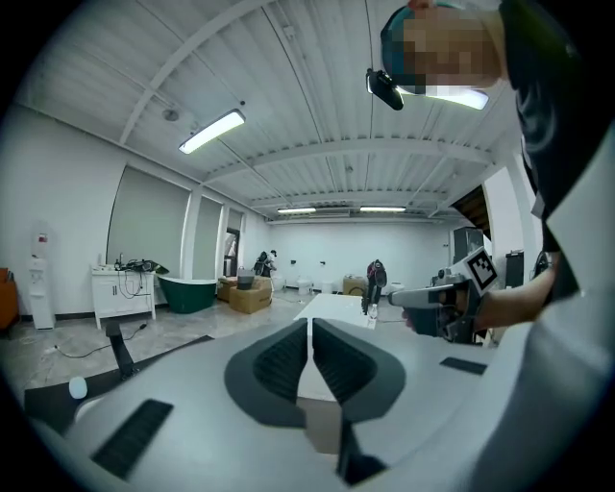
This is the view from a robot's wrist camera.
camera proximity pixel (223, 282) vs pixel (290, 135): Pixel (290, 135)
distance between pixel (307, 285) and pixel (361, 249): 2.10 m
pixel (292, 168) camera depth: 2.62 m
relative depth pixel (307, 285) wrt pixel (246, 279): 1.77 m
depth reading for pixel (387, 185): 2.91 m
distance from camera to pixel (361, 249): 4.54 m
